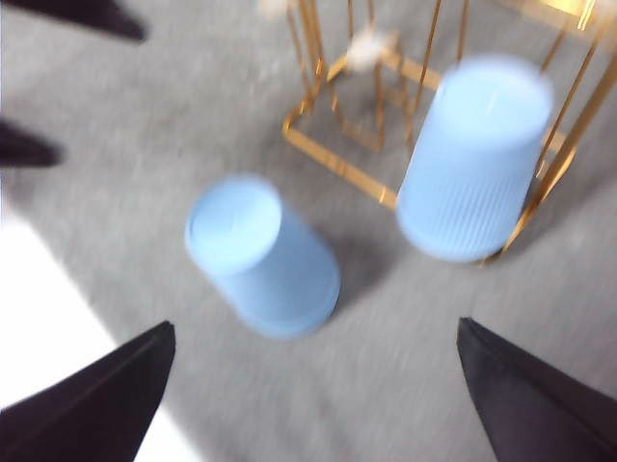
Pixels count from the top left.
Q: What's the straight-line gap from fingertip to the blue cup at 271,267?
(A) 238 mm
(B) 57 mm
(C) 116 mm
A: C
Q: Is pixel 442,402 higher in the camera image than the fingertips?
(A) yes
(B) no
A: B
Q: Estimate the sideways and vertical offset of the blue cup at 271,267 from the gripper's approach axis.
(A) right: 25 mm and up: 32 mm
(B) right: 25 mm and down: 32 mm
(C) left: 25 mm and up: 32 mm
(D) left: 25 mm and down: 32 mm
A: D
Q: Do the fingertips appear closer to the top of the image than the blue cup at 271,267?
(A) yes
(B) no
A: B
